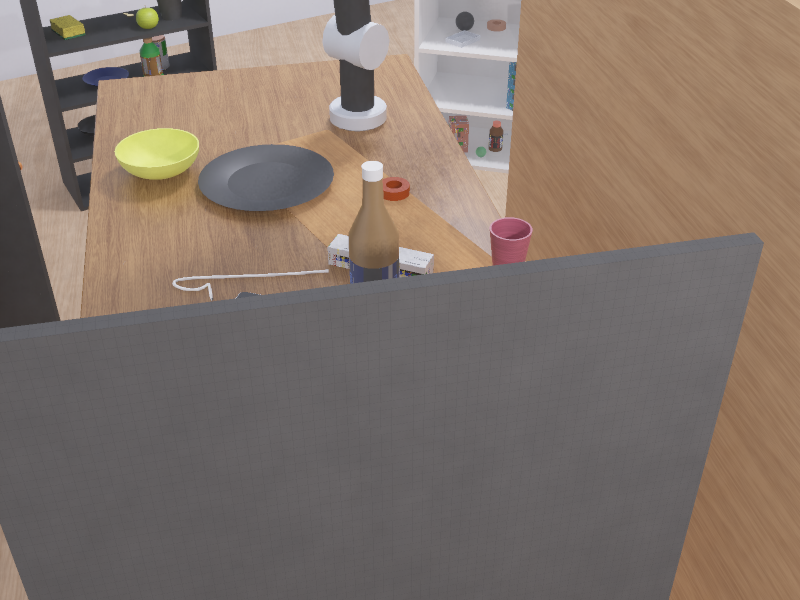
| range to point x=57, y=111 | 10.1 feet |
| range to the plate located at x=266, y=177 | 6.4 feet |
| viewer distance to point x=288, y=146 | 6.6 feet |
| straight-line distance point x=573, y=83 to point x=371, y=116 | 1.5 feet |
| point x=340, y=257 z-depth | 5.5 feet |
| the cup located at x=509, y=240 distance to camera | 5.3 feet |
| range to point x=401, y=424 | 3.3 feet |
